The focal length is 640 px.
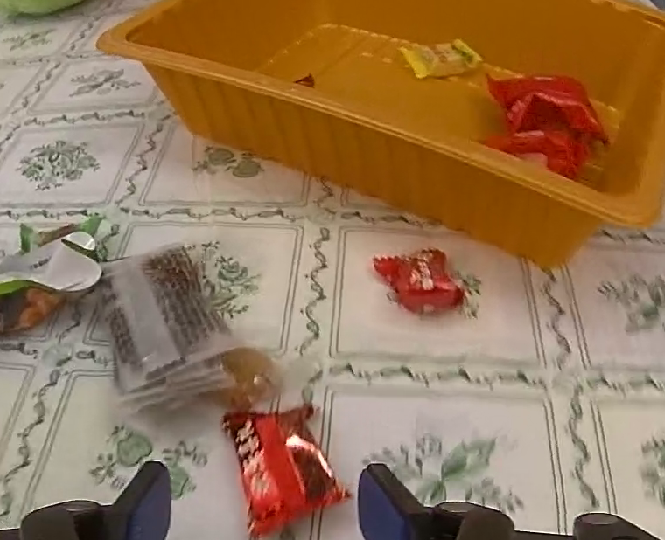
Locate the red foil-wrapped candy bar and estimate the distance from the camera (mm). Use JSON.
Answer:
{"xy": [284, 471], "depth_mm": 197}

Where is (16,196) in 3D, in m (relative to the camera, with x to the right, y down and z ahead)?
(-0.172, -0.043, 0.328)

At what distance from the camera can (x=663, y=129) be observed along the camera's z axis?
252mm

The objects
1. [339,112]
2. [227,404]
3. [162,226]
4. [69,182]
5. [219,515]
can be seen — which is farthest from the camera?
[69,182]

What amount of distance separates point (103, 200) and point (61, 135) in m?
0.08

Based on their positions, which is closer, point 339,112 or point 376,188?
point 339,112

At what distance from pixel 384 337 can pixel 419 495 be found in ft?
0.23

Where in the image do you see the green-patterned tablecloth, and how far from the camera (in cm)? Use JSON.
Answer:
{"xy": [659, 382], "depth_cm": 23.8}

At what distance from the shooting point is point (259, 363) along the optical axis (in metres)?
0.23

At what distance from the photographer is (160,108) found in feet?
1.23

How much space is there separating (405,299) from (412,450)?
0.06 m

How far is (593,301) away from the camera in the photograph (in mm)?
270

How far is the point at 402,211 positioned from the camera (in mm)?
308

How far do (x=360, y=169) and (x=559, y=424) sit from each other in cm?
14.3

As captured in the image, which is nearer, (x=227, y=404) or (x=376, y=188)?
(x=227, y=404)

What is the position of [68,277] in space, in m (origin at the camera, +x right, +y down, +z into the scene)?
(-0.105, 0.002, 0.246)

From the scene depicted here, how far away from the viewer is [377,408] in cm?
23.2

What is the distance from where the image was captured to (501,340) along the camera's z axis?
25.5cm

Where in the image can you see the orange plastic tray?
(405, 155)

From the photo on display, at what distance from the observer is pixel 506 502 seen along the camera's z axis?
0.20 m
